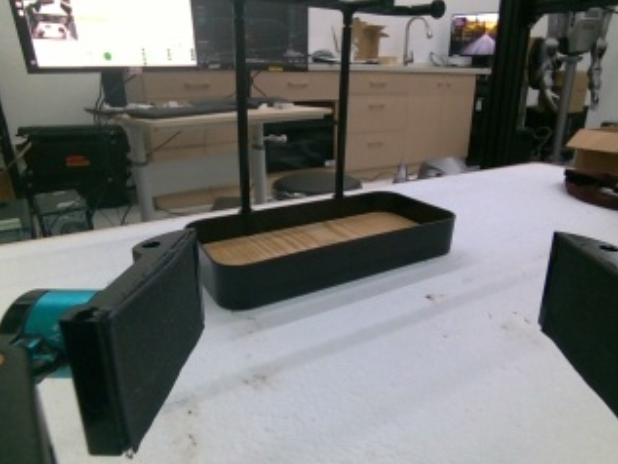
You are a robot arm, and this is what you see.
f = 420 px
Is there a black tray in this image? yes
How far into the scene is pixel (420,441), counting from the camera? about 16.6 centimeters
Compare the depth of pixel (312,219) and pixel (215,168); which is closer to the camera? pixel (312,219)
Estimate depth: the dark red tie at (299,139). I can't answer that: there isn't a dark red tie in the photo.
